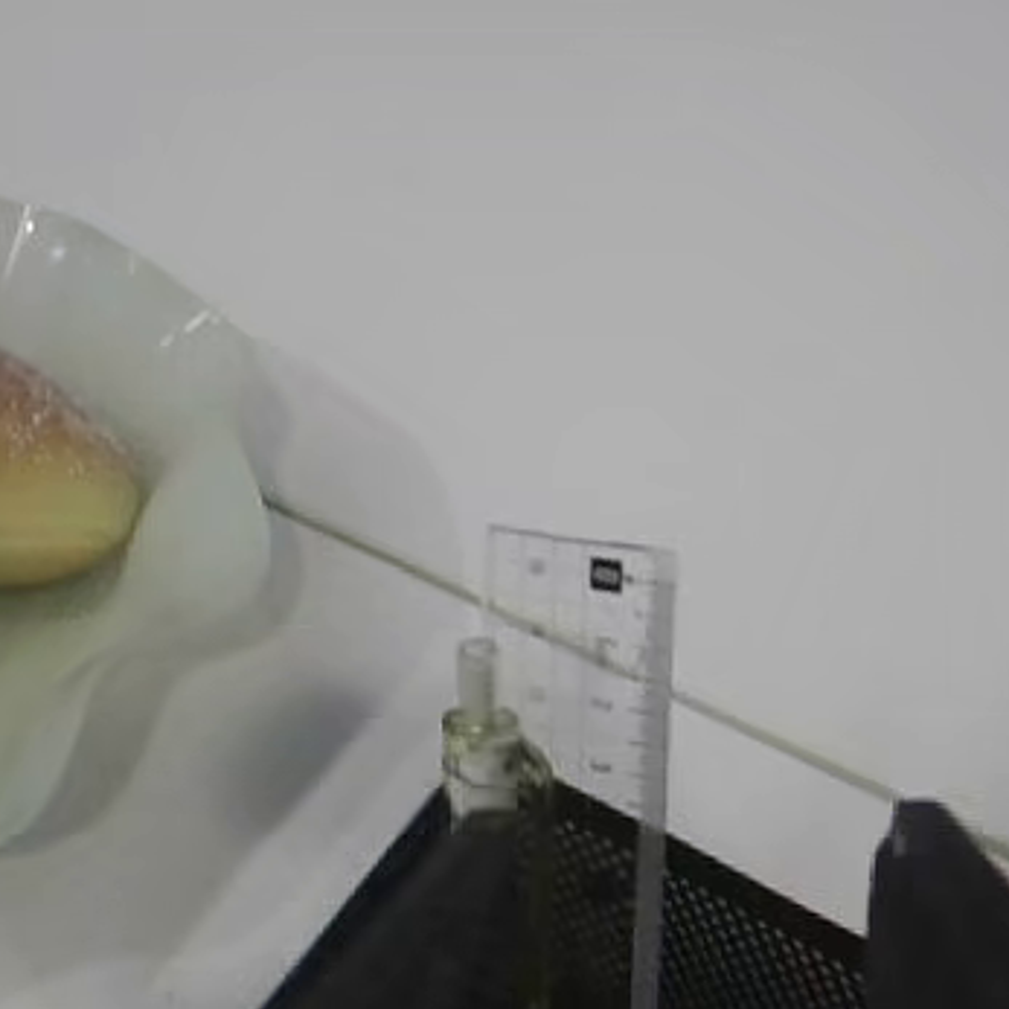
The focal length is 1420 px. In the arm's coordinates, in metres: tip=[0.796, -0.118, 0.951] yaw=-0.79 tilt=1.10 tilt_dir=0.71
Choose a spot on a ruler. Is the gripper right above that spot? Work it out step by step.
Ruler: at (606, 693)
Spot straight below the gripper: below the picture
Offset right in the picture ≈ -0.003 m
Offset up in the picture ≈ 0.054 m
Picture right, in the arm's axes = (cos(yaw), sin(yaw)) = (cos(-0.79), sin(-0.79)) = (0.704, -0.710)
Picture up, in the arm's axes = (-sin(yaw), cos(yaw)) = (0.710, 0.704)
Move = offset right · picture right + offset up · picture up = -0.003 · (0.704, -0.710) + 0.054 · (0.710, 0.704) = (0.036, 0.040) m
Goal = tip + move = (0.796, -0.118) + (0.036, 0.040) = (0.832, -0.078) m
Distance to move = √(0.036² + 0.040²) = 0.054 m
Lined up (within 0.02 m)? 0.054 ≥ 0.02, so no
